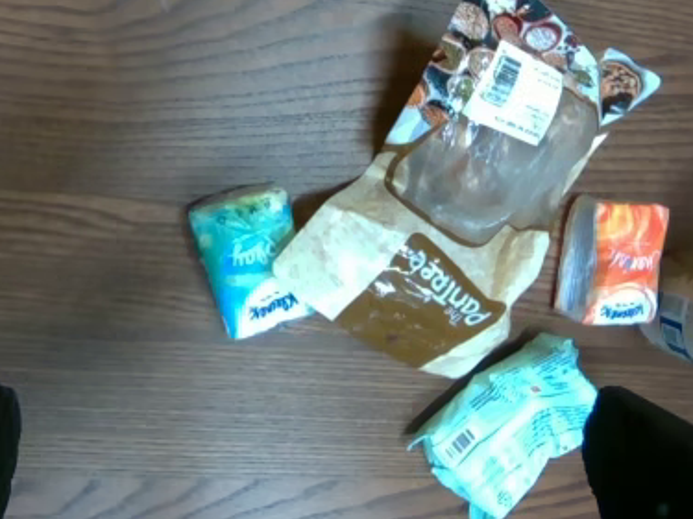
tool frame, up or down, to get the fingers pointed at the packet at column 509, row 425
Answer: down
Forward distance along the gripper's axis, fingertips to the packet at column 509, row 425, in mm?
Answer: 194
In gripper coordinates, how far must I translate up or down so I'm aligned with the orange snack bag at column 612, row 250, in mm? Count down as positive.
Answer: 109
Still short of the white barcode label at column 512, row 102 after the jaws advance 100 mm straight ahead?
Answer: Yes
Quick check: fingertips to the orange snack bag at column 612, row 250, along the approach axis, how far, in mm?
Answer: 232
